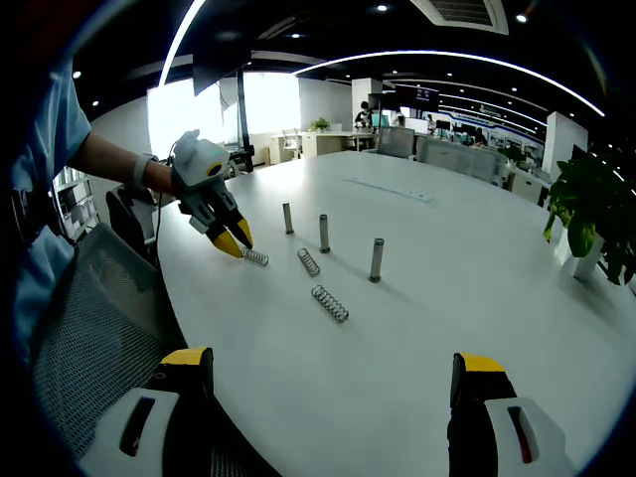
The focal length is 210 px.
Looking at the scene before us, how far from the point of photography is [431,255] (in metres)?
0.31

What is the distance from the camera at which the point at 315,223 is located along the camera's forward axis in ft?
1.32

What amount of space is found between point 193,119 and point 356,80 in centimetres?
383.4

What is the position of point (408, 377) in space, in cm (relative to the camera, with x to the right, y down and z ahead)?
(7.4, 11.3, 15.8)

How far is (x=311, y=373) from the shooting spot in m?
0.17

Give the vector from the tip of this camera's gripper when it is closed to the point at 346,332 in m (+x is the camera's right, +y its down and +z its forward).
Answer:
(0.015, 0.020, 0.079)

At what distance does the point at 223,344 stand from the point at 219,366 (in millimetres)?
27

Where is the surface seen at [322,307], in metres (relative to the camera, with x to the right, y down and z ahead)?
(-0.006, 0.062, 0.234)

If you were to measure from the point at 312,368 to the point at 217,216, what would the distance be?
259 millimetres

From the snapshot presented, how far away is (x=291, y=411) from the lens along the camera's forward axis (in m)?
0.14

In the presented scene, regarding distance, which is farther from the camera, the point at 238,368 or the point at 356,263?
the point at 356,263

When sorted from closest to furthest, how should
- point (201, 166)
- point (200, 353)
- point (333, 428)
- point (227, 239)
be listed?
point (200, 353) → point (333, 428) → point (201, 166) → point (227, 239)

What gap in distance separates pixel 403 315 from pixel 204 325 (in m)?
0.23

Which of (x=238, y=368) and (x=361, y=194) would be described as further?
(x=361, y=194)

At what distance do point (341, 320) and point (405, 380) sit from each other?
9.1 centimetres

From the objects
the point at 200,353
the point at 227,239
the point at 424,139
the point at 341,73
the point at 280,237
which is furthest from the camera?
the point at 341,73

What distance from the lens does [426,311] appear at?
0.721 ft

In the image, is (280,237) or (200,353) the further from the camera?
(280,237)

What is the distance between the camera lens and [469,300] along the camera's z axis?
0.23 m

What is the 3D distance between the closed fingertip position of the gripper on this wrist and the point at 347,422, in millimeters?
75

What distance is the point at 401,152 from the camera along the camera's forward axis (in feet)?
7.24

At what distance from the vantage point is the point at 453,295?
235 millimetres

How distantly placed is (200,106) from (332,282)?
4.34m

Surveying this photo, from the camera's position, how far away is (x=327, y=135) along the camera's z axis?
132.37 inches

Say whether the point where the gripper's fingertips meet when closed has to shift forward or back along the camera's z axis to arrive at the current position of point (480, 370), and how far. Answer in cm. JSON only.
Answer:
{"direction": "back", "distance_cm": 5.7}

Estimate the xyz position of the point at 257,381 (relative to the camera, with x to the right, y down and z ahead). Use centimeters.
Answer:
(-6.3, 11.7, 15.9)

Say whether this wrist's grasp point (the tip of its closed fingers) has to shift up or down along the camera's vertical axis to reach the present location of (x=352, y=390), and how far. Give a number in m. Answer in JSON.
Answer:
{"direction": "down", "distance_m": 0.056}
